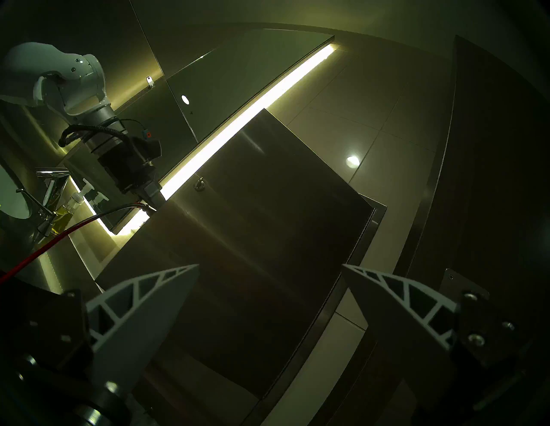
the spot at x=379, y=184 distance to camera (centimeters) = 58
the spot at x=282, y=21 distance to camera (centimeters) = 140
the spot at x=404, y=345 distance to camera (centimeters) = 6
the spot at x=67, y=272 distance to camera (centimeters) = 55
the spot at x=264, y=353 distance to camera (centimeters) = 40
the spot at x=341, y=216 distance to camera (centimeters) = 52
